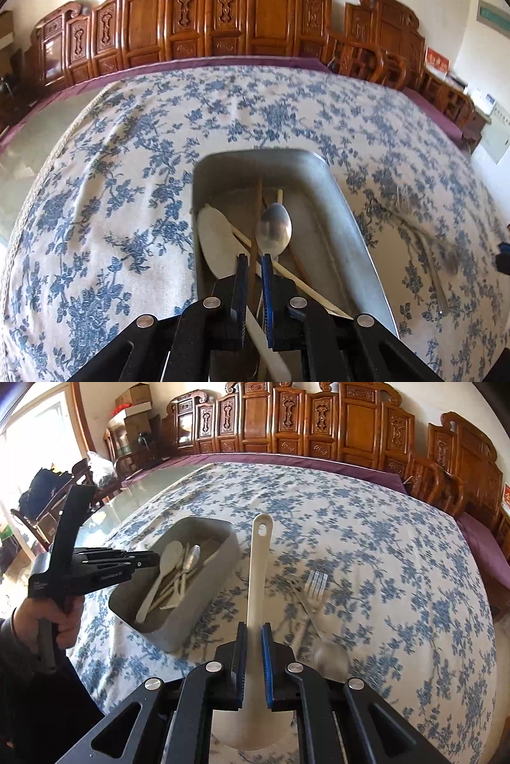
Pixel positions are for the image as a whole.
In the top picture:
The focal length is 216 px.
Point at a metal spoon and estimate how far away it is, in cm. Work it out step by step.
Pixel: (275, 230)
Endpoints: (258, 222), (290, 237)
Apparent span = sqrt((290 - 258)**2 + (237 - 222)**2) = 35 px
True span ~ 3.0 cm
Distance from the camera = focal length * true span / apparent span = 216 * 3.0 / 35 = 18.5 cm
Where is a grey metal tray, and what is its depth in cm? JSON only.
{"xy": [347, 214], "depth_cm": 16.2}
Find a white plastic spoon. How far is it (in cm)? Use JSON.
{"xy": [217, 238], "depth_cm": 17.1}
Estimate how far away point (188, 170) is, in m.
0.25
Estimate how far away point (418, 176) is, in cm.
28.7
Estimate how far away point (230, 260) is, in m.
0.16
